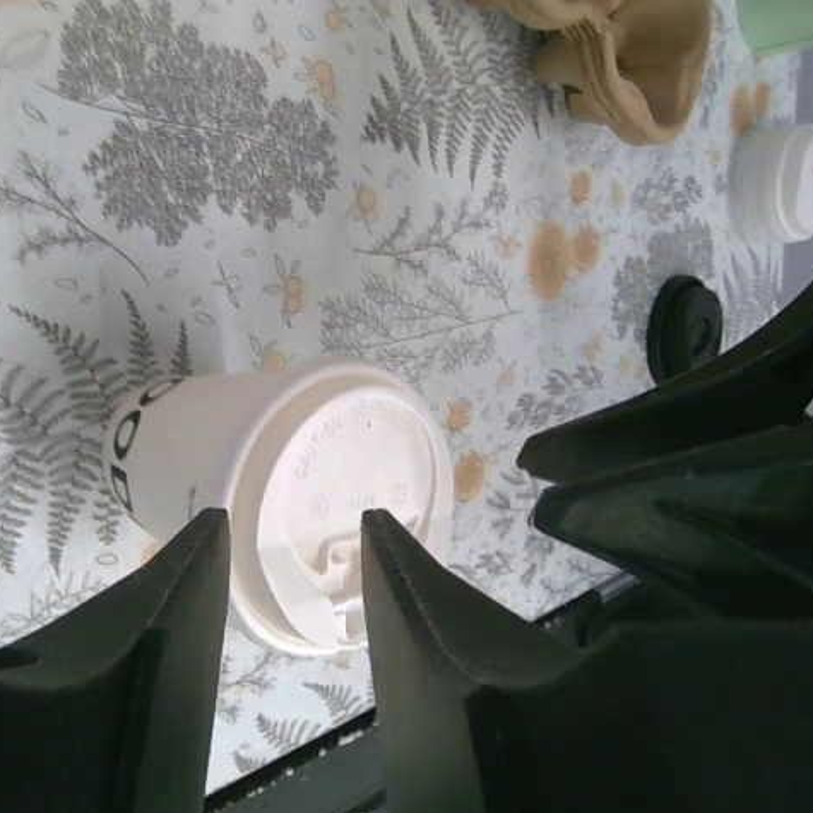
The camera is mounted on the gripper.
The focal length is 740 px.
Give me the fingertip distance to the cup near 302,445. Around 4.8 cm.
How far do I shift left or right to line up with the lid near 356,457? Right by 1.6 cm.
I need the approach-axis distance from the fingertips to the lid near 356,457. Around 4.5 cm.
